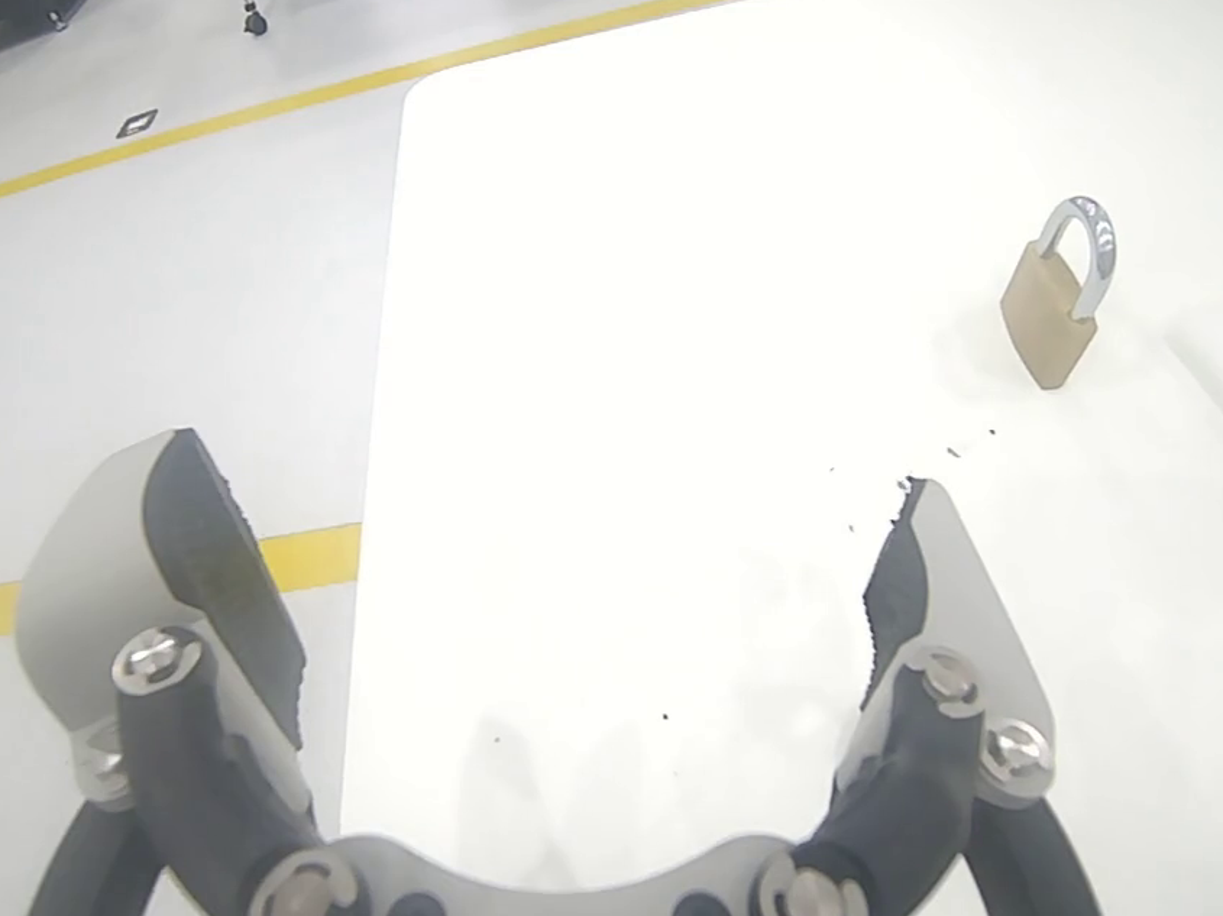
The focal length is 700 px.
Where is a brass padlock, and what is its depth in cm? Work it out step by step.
Pixel: (1047, 311)
Edges: (1025, 365), (1099, 206)
Apparent span = √((1099 − 1025)² + (365 − 206)²) = 175 px
Real span ≈ 6.1 cm
Distance = focal length × real span / apparent span = 700 × 6.1 / 175 = 24.4 cm
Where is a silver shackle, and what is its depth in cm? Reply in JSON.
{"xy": [1067, 211], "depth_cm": 22.3}
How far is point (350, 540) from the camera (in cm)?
107.3
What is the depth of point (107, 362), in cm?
149.0
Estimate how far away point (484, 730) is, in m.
0.222
